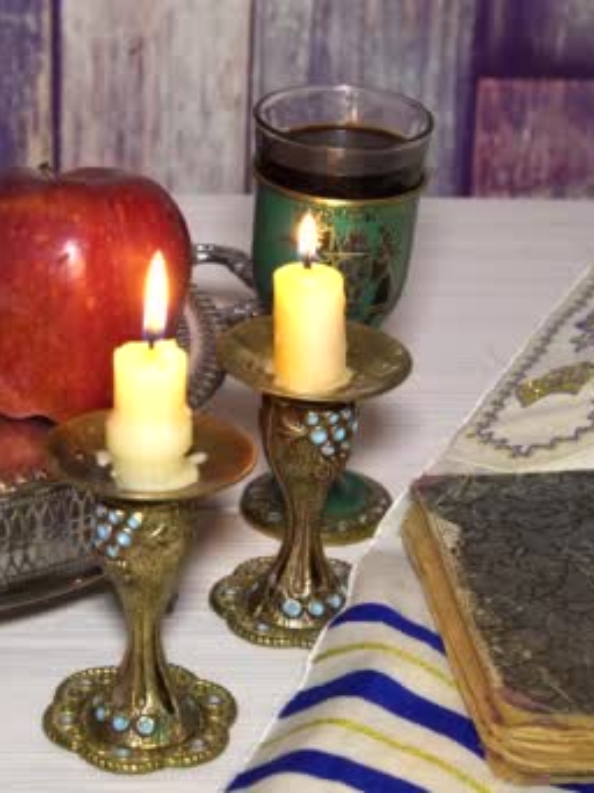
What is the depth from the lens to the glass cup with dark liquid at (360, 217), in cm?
105.9
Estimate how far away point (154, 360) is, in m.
0.846
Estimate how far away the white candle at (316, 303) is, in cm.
91.1
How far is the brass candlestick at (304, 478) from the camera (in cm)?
95.7
